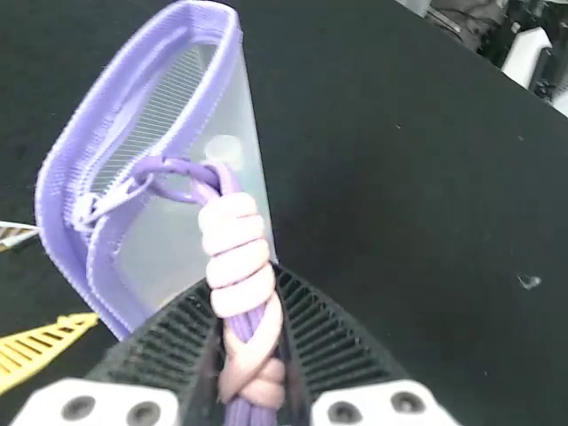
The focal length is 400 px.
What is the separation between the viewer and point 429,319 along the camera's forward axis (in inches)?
13.51

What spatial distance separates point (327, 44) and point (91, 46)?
0.677ft

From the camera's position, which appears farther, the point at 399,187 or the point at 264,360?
the point at 399,187

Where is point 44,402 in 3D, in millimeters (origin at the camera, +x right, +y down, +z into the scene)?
(-42, 35, 73)

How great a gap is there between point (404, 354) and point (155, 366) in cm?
29.6

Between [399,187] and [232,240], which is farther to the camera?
[399,187]

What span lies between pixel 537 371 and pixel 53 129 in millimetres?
457

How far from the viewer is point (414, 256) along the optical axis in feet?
1.153

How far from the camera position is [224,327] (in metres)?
0.106

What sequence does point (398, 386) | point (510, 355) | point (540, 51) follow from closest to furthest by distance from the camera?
point (398, 386)
point (510, 355)
point (540, 51)

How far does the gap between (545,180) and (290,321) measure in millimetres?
380

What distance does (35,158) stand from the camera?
1.060ft

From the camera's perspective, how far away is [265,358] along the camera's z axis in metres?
0.100

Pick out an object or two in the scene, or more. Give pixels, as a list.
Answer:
- pink-and-purple braided cord (232, 249)

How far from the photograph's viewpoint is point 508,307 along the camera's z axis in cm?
35.6

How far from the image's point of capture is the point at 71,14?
1.138ft

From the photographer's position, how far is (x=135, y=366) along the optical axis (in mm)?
85

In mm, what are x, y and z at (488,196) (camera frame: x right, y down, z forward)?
(192, -10, 371)
